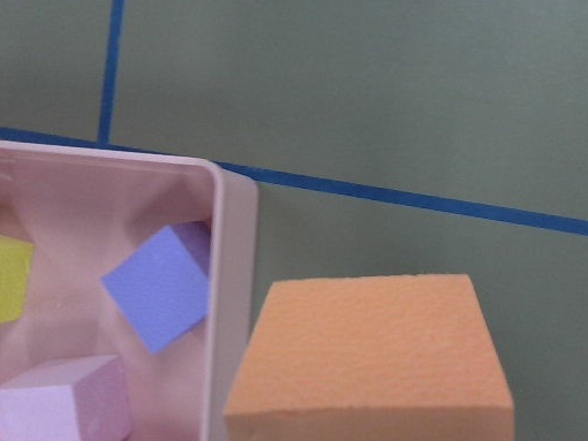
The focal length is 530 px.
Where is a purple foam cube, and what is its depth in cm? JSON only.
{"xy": [158, 286], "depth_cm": 34.4}
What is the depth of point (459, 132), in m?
0.369
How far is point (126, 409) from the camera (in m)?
0.408
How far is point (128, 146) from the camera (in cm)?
41.3
